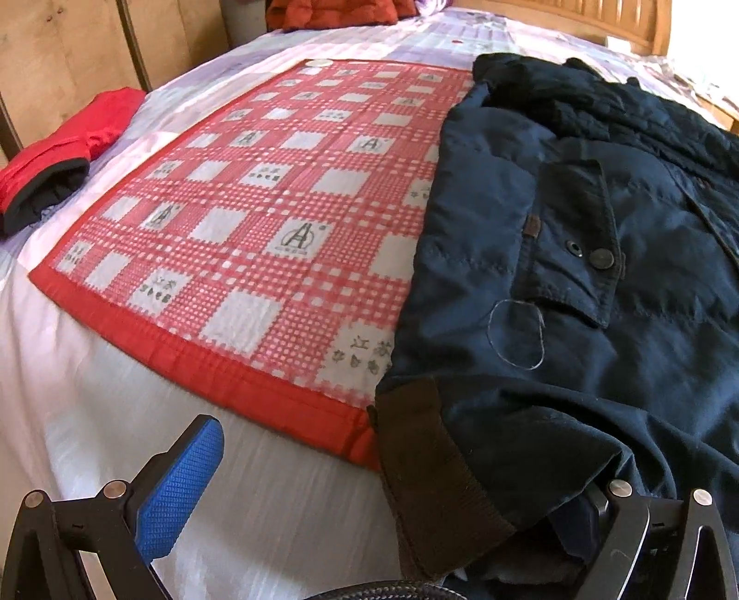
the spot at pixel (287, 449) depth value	13.2 cm
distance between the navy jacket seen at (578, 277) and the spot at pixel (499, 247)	5.3 cm
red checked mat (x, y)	(259, 222)
